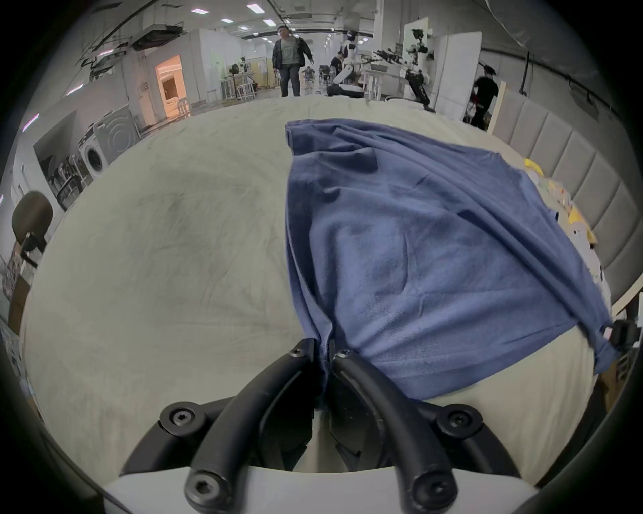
Input: Which object, the spot at pixel x=406, y=163 or the spot at pixel x=288, y=311, has more distance to the camera?
Output: The spot at pixel x=406, y=163.
Input: The spot at pixel x=211, y=137 vs the spot at pixel x=282, y=249: how much deeper into the scene is the first?
Output: Roughly 6.1 in.
Input: Is the distance from the camera to the spot at pixel x=305, y=90 smaller than the distance from the camera to the spot at pixel x=215, y=300? Answer yes or no.
Output: No.
Input: So how far away from us is the spot at pixel x=418, y=364 in this picture?
Output: Roughly 3.6 in.
Input: how far is the spot at pixel x=211, y=137 from the spot at pixel x=418, y=364 in real life
Output: Roughly 17.8 in.
Input: what's the real distance the spot at pixel x=305, y=90 to the spot at pixel x=215, y=300
Output: Roughly 223.4 in.
